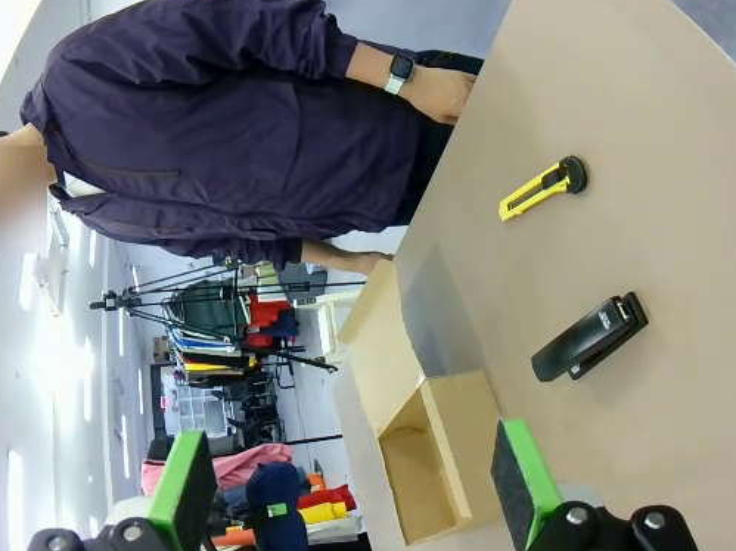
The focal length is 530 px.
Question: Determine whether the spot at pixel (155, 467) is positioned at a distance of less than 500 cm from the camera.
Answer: yes

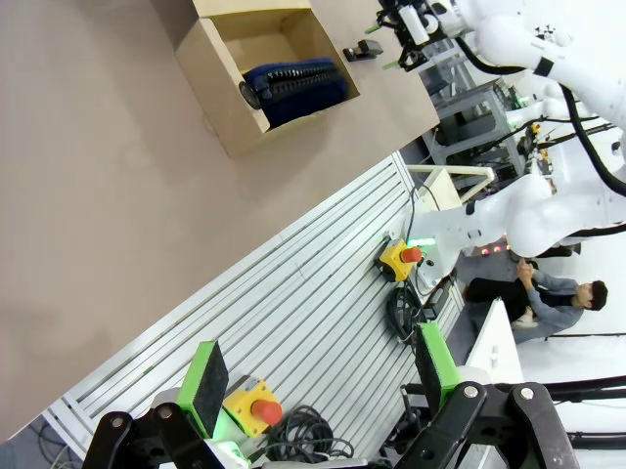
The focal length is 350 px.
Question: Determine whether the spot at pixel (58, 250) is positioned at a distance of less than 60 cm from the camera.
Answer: yes

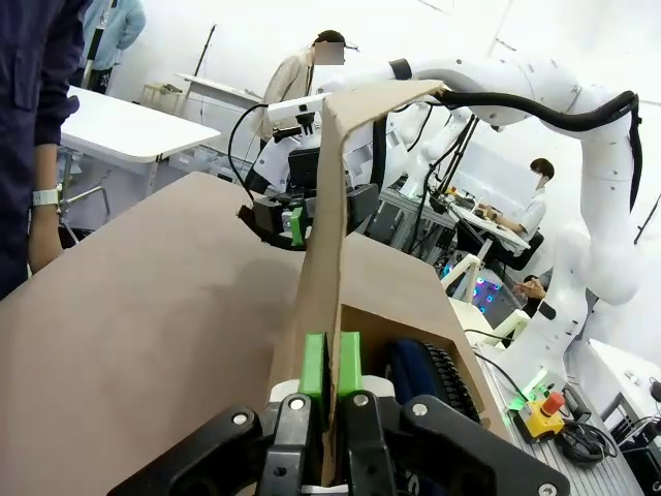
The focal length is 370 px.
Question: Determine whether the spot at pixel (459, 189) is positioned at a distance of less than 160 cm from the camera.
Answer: no

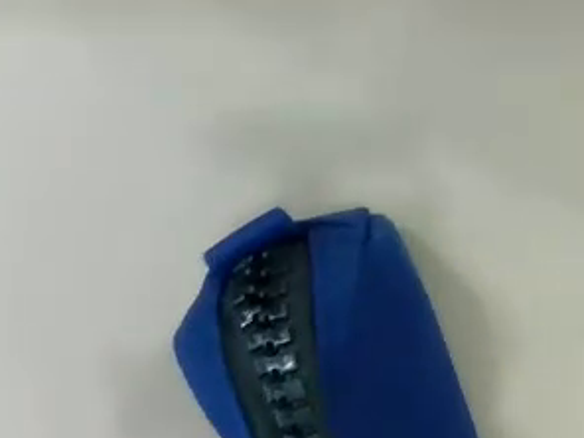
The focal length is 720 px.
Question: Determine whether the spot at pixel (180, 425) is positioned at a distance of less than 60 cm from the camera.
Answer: yes

